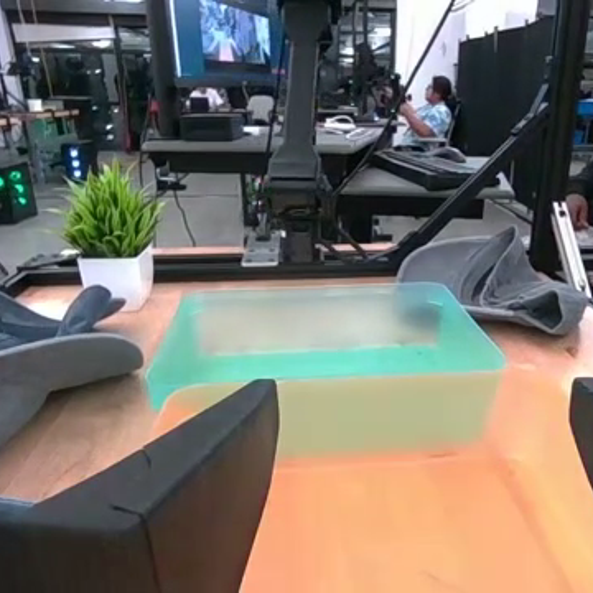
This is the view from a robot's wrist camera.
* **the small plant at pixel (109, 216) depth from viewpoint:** 59.3 cm
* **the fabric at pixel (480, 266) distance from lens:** 69.2 cm
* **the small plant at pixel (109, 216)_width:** 10.9 cm
